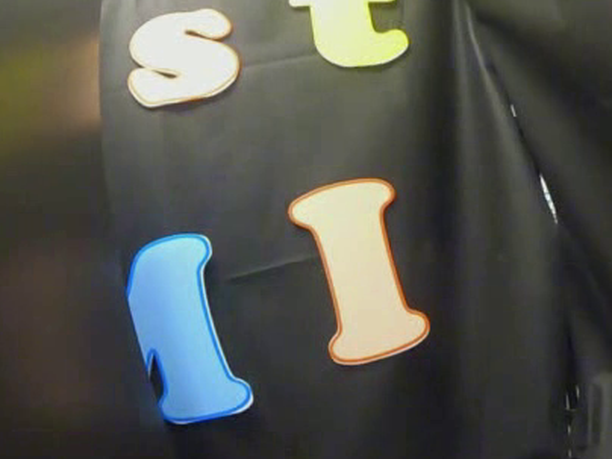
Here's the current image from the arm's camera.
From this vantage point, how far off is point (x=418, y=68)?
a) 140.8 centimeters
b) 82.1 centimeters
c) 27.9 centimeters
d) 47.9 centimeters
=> b
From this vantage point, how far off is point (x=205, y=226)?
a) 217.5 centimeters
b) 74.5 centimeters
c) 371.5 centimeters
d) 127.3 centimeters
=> b
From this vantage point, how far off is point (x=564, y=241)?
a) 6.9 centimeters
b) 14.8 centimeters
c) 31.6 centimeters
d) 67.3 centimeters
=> d
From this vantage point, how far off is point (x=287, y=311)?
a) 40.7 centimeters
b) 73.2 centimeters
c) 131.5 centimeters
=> b
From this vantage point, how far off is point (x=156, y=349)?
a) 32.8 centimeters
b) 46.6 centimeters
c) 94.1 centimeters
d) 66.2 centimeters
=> d
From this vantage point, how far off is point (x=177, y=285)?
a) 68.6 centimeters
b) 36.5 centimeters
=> a
